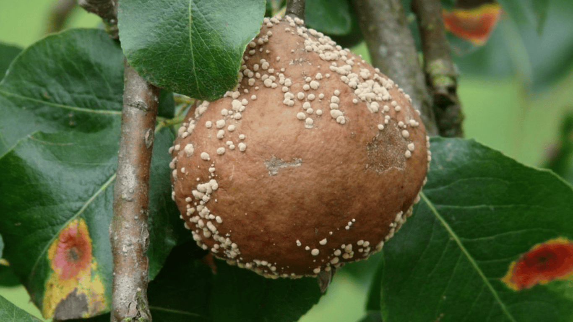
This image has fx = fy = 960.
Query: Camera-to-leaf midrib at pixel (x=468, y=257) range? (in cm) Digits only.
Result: 27.2
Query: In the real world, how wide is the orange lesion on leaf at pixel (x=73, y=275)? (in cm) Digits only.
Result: 1.3
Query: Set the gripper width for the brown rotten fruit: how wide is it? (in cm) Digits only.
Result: 6.0
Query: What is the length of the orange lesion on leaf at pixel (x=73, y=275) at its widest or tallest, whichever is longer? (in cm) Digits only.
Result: 2.5
